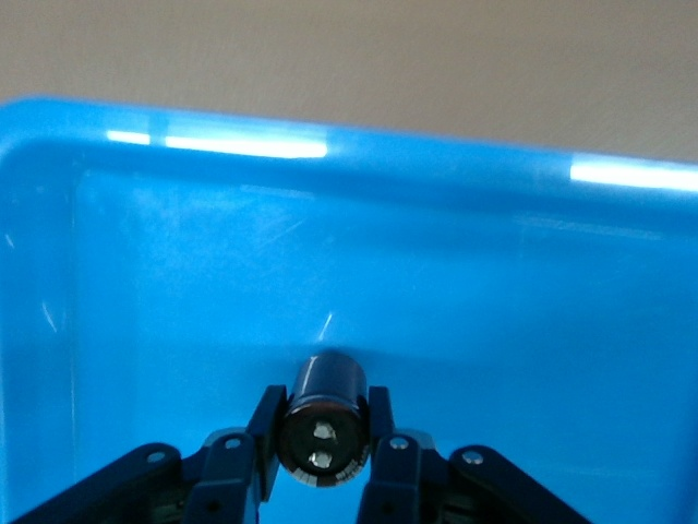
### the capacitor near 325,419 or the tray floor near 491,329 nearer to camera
the capacitor

